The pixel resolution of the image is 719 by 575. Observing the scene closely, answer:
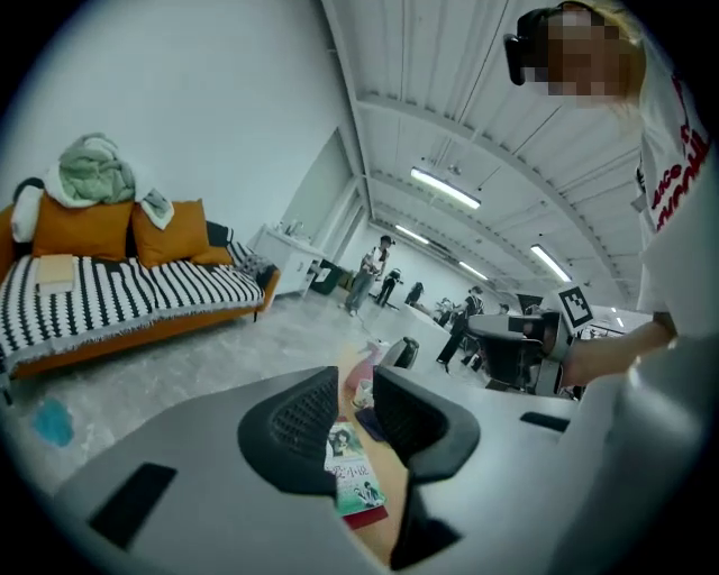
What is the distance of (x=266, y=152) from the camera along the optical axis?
1.299m

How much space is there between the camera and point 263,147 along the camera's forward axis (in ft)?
4.059

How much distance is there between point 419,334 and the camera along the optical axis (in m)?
3.233

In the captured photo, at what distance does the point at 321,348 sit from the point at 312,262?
132.7 cm

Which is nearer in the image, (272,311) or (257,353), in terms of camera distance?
(257,353)

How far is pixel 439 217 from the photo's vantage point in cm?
417.7

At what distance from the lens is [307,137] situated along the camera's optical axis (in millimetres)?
1631

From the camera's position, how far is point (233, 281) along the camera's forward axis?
3.550 ft

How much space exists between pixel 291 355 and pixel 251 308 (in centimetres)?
52.8

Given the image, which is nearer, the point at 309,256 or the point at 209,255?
the point at 209,255

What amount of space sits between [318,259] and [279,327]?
137.5 centimetres

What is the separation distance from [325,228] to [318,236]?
0.235 meters

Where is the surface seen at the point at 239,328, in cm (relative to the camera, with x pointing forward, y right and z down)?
(126.1, -104.0, 39.8)

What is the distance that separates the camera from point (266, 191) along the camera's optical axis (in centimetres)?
159.6

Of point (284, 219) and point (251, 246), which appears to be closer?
point (251, 246)

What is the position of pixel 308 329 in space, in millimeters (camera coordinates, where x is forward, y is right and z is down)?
(1964, -633, 571)

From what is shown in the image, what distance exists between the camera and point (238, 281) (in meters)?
1.129
